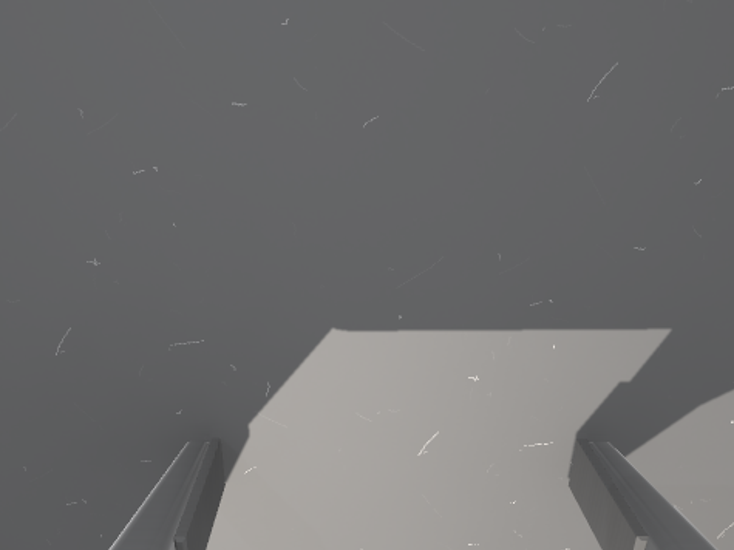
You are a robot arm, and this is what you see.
Query: Gripper needs to face the tray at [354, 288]. What's the shift across and up/down (centimetres)?
Result: 0.9 cm to the left; 3.7 cm up
